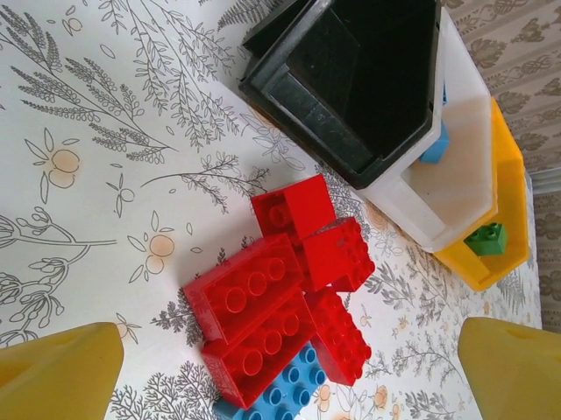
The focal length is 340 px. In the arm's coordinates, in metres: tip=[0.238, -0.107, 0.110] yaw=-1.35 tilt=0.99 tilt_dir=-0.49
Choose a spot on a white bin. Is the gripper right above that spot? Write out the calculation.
White bin: pixel (446, 189)
Spot straight below the gripper: (145, 318)
Gap right in the picture ≈ 0.268 m
Gap up in the picture ≈ 0.108 m
Picture right, in the arm's axes = (cos(yaw), sin(yaw)) = (cos(-1.35), sin(-1.35)) = (0.219, -0.976)
Picture up, in the arm's axes = (-sin(yaw), cos(yaw)) = (0.976, 0.219)
Move = gap right × picture right + gap up × picture up = 0.268 × (0.219, -0.976) + 0.108 × (0.976, 0.219) = (0.164, -0.238) m
New position = tip + move = (0.238, -0.107) + (0.164, -0.238) = (0.402, -0.345) m
Length of the move = √(0.164² + (-0.238)²) = 0.289 m
Lined up (within 0.02 m)? 0.289 ≥ 0.02, so no
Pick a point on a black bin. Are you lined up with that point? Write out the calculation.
Black bin: pixel (351, 79)
Spot straight below the gripper: (145, 318)
Gap right in the picture ≈ 0.171 m
Gap up in the picture ≈ 0.204 m
Picture right, in the arm's axes = (cos(yaw), sin(yaw)) = (cos(-1.35), sin(-1.35)) = (0.219, -0.976)
Picture up, in the arm's axes = (-sin(yaw), cos(yaw)) = (0.976, 0.219)
Move = gap right × picture right + gap up × picture up = 0.171 × (0.219, -0.976) + 0.204 × (0.976, 0.219) = (0.237, -0.122) m
New position = tip + move = (0.238, -0.107) + (0.237, -0.122) = (0.475, -0.229) m
Length of the move = √(0.237² + (-0.122)²) = 0.267 m
Lined up (within 0.02 m)? 0.267 ≥ 0.02, so no
